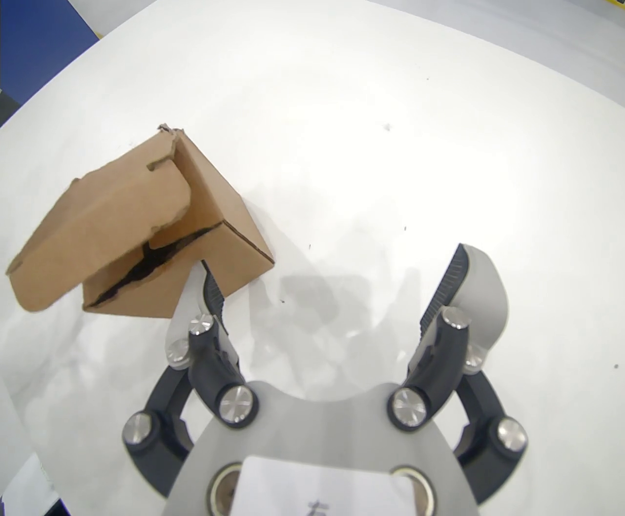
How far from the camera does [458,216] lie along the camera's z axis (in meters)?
0.19

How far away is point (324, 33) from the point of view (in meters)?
0.29

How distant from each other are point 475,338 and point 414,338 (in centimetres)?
9.2

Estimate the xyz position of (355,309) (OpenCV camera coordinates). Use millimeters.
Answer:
(27, 46, 169)

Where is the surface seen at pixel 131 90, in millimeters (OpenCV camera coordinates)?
(-252, -207, 291)

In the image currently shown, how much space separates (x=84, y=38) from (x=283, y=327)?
145.6cm

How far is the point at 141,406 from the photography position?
0.16m

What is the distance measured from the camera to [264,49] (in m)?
0.29

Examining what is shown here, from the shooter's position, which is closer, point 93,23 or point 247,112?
point 247,112

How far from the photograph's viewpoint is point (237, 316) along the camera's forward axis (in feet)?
0.57

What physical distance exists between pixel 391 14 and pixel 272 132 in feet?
0.77

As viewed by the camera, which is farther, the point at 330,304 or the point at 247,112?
the point at 247,112

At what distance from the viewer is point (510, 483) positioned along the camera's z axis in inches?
4.91

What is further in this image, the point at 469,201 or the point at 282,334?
the point at 469,201

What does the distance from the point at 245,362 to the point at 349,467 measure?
136mm

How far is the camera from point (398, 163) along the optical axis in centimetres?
20.9

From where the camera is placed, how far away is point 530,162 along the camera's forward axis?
197 millimetres
